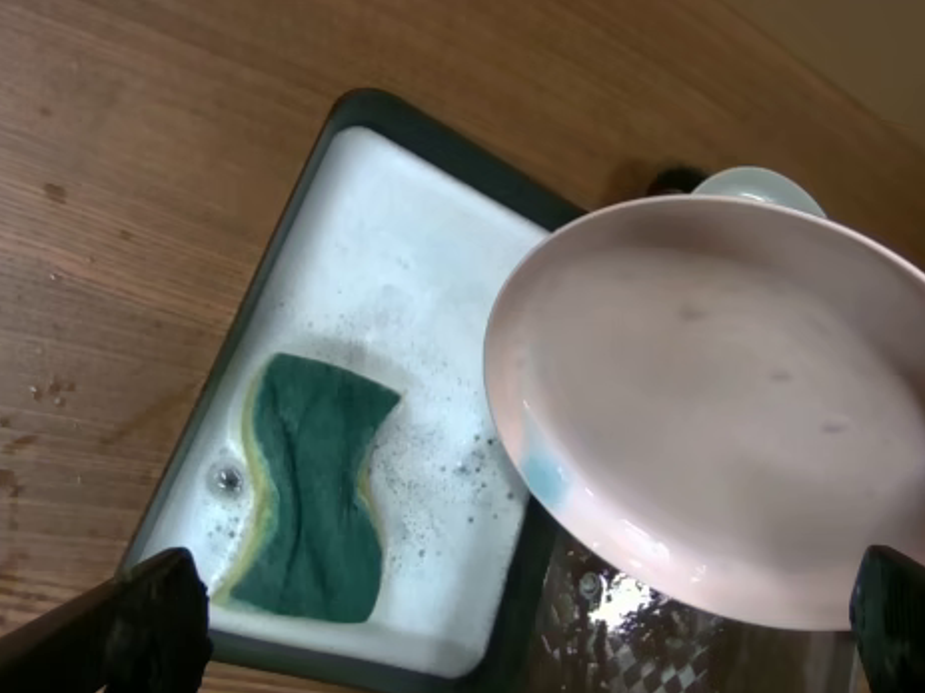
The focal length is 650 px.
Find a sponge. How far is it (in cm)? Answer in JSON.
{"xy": [316, 482], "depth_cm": 29.5}
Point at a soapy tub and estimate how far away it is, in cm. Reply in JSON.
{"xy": [390, 230], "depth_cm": 35.1}
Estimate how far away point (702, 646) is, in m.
0.421
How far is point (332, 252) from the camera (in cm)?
33.5
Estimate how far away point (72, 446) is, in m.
0.275
